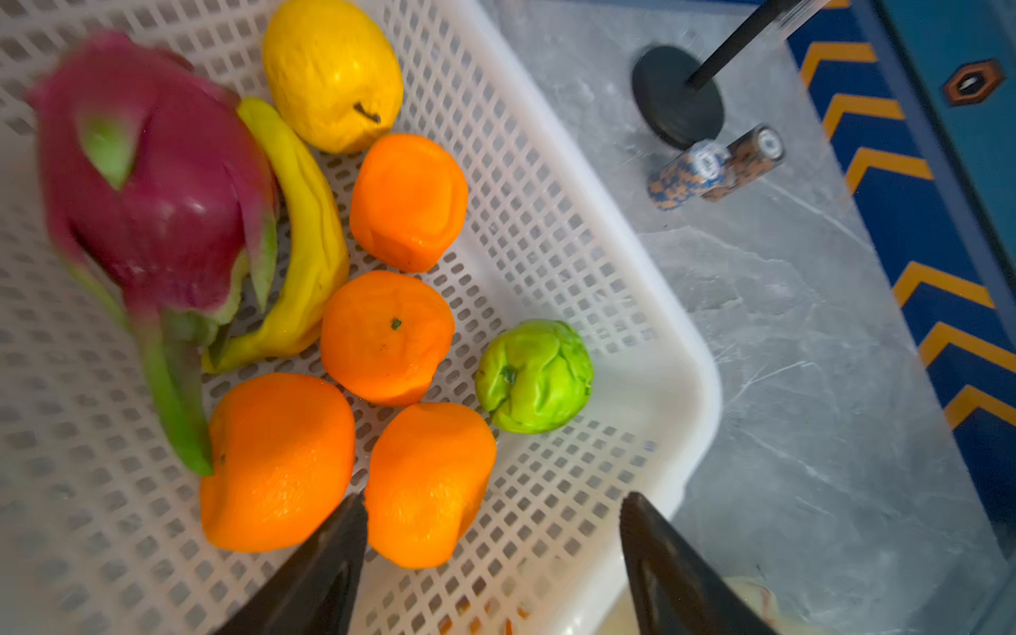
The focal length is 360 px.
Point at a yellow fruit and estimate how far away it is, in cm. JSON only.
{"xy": [331, 72], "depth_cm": 18.7}
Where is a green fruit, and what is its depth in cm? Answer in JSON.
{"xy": [535, 376], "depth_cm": 19.2}
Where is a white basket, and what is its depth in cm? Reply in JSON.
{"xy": [695, 379], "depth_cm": 18.9}
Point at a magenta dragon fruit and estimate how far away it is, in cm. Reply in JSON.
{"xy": [156, 187], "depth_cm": 14.9}
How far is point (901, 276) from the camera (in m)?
0.503
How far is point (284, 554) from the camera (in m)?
0.194
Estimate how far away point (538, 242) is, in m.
0.223
